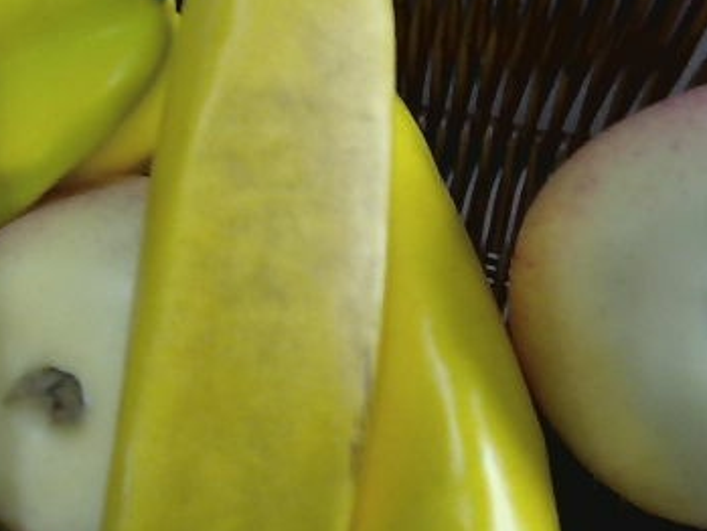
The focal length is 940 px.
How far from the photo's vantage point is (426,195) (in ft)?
0.515

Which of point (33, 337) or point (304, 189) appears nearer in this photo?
point (304, 189)

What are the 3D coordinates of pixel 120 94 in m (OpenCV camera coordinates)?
(-0.045, -0.033, 0.181)

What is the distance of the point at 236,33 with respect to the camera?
0.434 feet

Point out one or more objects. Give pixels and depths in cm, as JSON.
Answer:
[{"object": "pale apple", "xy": [53, 396], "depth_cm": 16.4}]

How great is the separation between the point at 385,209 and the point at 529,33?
89mm

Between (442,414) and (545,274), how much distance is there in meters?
0.038

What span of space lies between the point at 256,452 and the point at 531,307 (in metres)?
0.061

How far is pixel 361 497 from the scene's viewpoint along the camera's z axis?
13.4 cm

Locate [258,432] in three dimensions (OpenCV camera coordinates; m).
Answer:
(-0.013, 0.023, 0.127)

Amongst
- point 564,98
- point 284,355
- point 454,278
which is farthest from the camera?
point 564,98

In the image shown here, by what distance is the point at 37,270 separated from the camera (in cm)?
16.9

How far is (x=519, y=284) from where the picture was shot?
168mm

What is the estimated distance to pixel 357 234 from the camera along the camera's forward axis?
13.0cm

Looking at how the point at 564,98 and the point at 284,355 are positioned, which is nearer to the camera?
the point at 284,355

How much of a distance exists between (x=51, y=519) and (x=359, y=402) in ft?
0.228

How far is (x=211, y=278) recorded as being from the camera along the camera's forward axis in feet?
0.423

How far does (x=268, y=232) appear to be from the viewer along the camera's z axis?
0.129 metres
